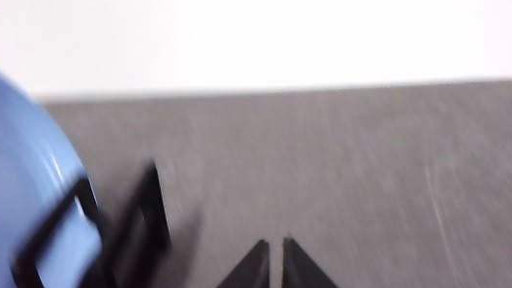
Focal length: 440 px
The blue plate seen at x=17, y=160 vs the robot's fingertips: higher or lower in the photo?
higher
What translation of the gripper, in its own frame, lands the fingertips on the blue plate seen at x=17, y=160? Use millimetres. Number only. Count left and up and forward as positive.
[202, -62, 216]
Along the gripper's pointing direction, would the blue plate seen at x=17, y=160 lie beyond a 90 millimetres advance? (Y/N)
Y
